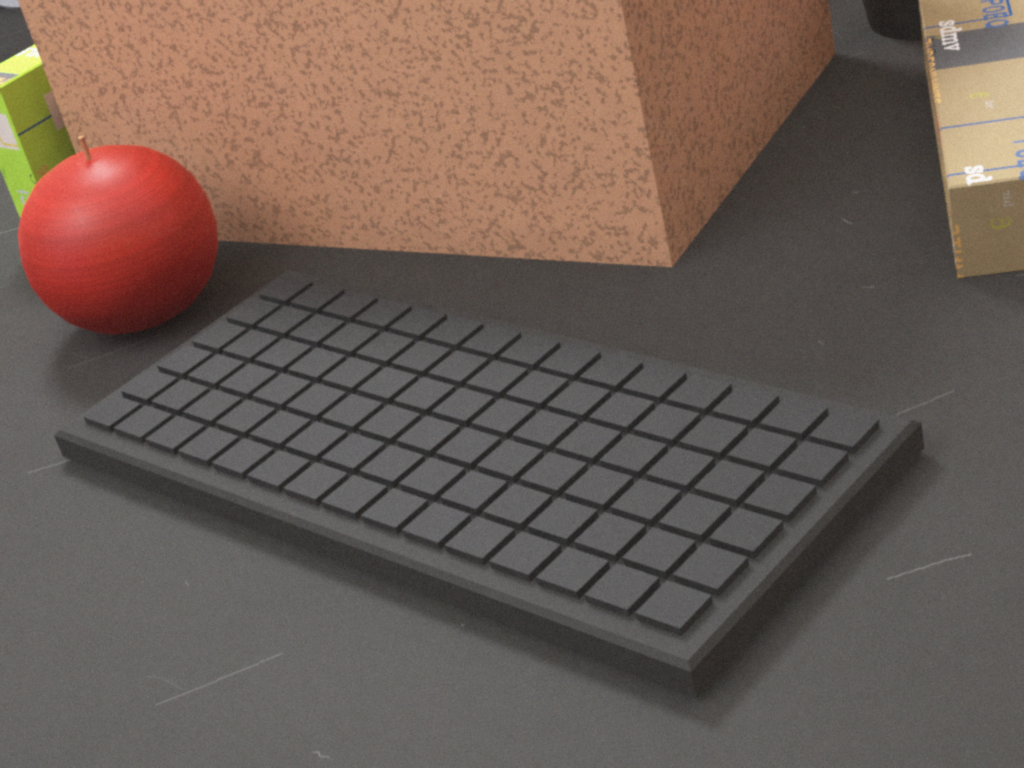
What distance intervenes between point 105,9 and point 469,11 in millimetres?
185

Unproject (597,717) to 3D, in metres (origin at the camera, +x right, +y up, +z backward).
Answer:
(0.024, -0.095, -0.517)

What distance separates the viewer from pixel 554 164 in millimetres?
726

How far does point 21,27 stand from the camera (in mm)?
1180

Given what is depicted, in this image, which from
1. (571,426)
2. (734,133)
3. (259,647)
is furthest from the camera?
(734,133)

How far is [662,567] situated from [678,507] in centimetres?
2.9

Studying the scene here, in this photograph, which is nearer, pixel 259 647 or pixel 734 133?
pixel 259 647

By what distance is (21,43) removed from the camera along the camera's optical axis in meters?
1.15

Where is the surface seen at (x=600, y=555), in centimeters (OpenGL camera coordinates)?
(2.7, -5.3, -55.6)

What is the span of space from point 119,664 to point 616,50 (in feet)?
0.95

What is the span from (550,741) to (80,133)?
0.45 m

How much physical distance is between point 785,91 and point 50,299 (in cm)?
33.5

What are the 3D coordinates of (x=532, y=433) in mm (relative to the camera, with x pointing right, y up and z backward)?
(7, -17, -617)

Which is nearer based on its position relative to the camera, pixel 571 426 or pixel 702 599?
pixel 702 599

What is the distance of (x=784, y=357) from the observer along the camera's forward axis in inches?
25.75

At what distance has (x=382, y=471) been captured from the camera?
61.7cm

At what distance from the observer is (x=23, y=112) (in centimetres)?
83.8

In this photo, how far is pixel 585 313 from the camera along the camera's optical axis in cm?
71.1

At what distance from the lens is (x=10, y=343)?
0.80m

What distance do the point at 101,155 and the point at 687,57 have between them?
0.24 meters

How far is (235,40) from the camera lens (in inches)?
30.18

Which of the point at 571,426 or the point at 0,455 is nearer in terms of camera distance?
the point at 571,426

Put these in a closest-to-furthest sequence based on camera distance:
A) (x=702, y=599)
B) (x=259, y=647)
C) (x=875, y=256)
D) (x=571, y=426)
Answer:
(x=702, y=599) → (x=259, y=647) → (x=571, y=426) → (x=875, y=256)
